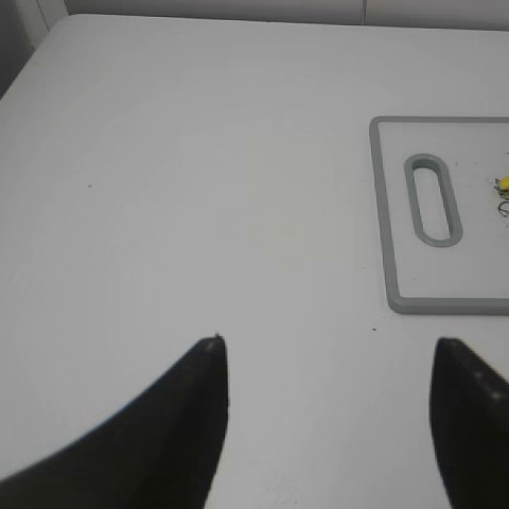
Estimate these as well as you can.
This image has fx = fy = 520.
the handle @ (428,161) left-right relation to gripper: right
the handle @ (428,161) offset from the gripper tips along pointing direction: 15 inches
